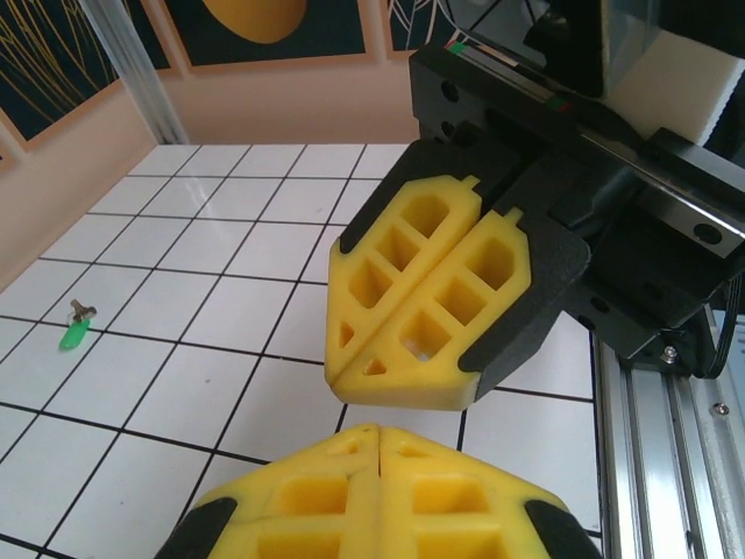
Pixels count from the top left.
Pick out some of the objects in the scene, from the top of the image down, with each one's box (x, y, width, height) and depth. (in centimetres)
- framed picture: [159, 0, 215, 72]; 72.1 cm
- framed picture: [379, 0, 89, 59]; 63.3 cm
- framed picture: [0, 0, 118, 149]; 66.7 cm
- framed picture: [122, 0, 55, 75]; 73.3 cm
- green key: [59, 319, 32, 32]; 51.3 cm

